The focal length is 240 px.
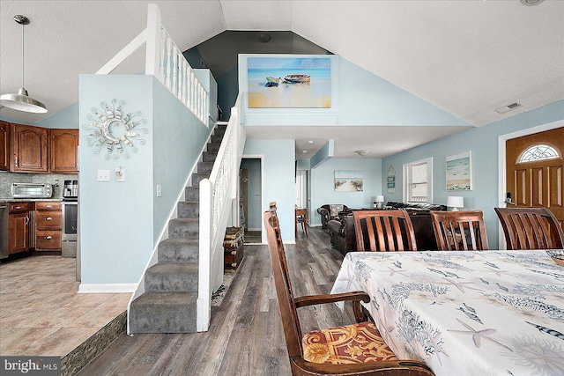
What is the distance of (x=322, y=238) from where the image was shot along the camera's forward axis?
640 centimetres

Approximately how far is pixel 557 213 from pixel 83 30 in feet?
22.0

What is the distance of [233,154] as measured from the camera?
3.62m

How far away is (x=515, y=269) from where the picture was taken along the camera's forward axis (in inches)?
48.5

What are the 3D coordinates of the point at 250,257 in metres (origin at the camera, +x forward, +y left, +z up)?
(4.41, 0.57, -1.26)

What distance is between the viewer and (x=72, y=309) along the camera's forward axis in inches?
81.5

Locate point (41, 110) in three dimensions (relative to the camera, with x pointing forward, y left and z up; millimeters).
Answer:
(2867, 2827, 913)

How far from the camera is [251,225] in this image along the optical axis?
7.64 m

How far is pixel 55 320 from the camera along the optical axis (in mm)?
1905

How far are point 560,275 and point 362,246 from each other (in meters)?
0.92

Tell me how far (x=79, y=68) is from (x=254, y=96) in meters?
2.72

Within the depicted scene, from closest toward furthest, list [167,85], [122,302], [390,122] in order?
1. [122,302]
2. [167,85]
3. [390,122]

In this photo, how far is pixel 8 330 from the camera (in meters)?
1.76

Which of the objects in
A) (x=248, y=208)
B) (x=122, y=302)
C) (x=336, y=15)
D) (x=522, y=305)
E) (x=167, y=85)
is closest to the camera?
(x=522, y=305)

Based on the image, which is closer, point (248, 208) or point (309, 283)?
point (309, 283)

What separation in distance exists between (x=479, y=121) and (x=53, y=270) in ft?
22.4

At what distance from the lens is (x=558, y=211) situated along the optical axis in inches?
123

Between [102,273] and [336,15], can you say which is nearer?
[102,273]

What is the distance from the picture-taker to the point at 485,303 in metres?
0.86

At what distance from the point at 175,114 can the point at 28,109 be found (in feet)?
5.40

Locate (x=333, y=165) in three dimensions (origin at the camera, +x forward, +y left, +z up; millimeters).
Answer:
(8688, -1839, 786)

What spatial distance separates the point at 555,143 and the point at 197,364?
4680 mm
